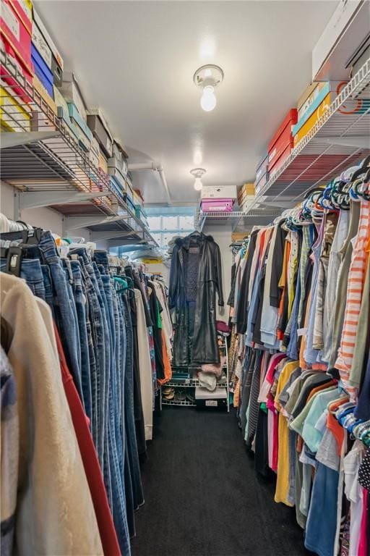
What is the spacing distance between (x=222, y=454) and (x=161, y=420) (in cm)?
77

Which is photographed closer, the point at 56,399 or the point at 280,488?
the point at 56,399

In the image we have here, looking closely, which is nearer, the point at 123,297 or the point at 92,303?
the point at 92,303

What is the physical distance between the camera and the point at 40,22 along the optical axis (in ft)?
3.61

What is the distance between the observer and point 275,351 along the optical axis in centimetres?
164

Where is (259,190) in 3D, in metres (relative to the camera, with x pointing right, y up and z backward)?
(0.63, 0.75, -2.29)

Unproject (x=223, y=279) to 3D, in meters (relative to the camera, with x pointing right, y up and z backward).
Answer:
(0.47, -0.01, -3.27)

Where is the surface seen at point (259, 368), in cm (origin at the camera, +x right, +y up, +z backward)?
(53, -63, -188)

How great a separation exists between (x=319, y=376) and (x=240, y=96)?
65.2 inches

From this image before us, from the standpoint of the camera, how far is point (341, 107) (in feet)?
3.47

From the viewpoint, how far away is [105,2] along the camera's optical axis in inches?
43.4

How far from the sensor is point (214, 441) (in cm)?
226

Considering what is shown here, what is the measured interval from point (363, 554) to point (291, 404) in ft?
1.66

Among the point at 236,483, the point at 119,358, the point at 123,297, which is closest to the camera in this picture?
the point at 119,358

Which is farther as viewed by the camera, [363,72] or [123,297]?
[123,297]

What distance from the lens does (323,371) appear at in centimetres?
125

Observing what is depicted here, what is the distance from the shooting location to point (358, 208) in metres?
0.88

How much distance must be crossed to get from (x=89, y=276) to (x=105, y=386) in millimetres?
378

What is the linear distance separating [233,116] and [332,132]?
820 mm

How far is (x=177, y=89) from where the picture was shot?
1.59 metres

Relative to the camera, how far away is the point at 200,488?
5.69ft

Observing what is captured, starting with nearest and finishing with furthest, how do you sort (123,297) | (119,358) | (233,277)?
(119,358) < (123,297) < (233,277)

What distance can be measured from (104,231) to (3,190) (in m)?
1.27
